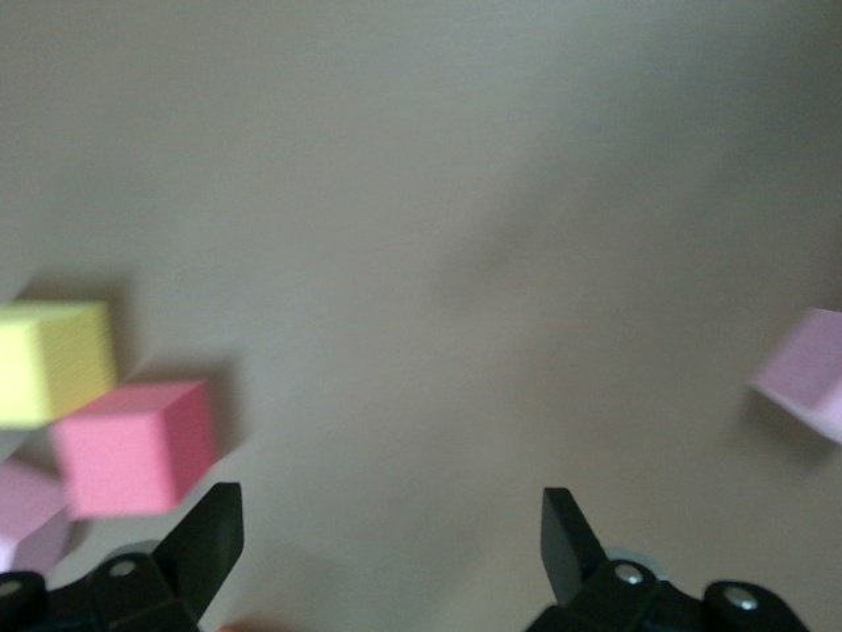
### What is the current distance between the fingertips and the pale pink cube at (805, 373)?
28.0 cm.

